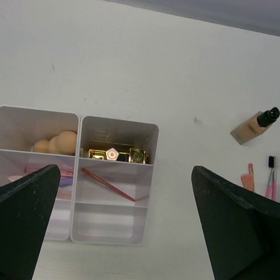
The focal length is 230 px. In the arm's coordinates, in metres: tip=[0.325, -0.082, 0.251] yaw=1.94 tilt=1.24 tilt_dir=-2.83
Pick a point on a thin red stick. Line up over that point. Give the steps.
Thin red stick: pixel (107, 184)
Going straight down, the gripper lands at: (107, 203)
Offset right in the image ≈ -0.003 m
Offset up in the image ≈ 0.027 m
Image right, in the arm's axes = (cos(yaw), sin(yaw)) = (cos(1.94), sin(1.94)) = (-0.361, 0.933)
Image up, in the arm's axes = (-sin(yaw), cos(yaw)) = (-0.933, -0.361)
Move = offset right * image right + offset up * image up = -0.003 * (-0.361, 0.933) + 0.027 * (-0.933, -0.361) = (-0.024, -0.013) m
Target = tip + move = (0.325, -0.082) + (-0.024, -0.013) = (0.301, -0.095) m
Length of the move = sqrt((-0.024)^2 + (-0.013)^2) = 0.027 m
Lined up before the move (within 0.02 m)? 0.027 >= 0.02, so no
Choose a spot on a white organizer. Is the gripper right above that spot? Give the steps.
White organizer: pixel (118, 122)
Going straight down, the gripper lands at: (107, 203)
Offset right in the image ≈ 0.003 m
Offset up in the image ≈ 0.083 m
Image right, in the arm's axes = (cos(yaw), sin(yaw)) = (cos(1.94), sin(1.94)) = (-0.361, 0.933)
Image up, in the arm's axes = (-sin(yaw), cos(yaw)) = (-0.933, -0.361)
Move = offset right * image right + offset up * image up = 0.003 * (-0.361, 0.933) + 0.083 * (-0.933, -0.361) = (-0.079, -0.027) m
Target = tip + move = (0.325, -0.082) + (-0.079, -0.027) = (0.246, -0.109) m
Length of the move = sqrt((-0.079)^2 + (-0.027)^2) = 0.083 m
Lined up (within 0.02 m)? 0.083 >= 0.02, so no
